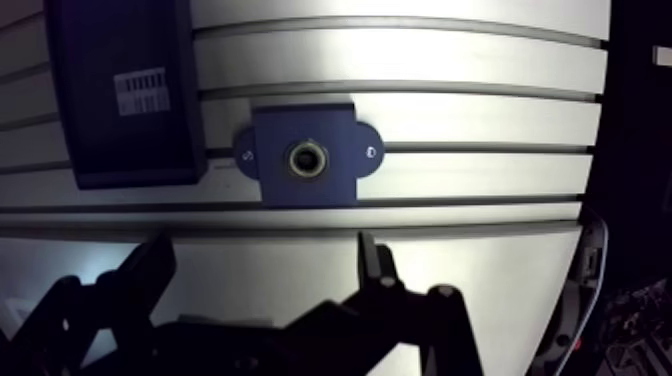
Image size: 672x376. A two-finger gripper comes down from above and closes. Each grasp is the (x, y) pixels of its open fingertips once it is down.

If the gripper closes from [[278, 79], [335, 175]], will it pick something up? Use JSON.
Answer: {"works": false, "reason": "finger_hits_object"}

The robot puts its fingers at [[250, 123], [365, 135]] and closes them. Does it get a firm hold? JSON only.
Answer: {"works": true}

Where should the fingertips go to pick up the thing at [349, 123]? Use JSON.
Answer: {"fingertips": [[252, 152], [366, 150]]}

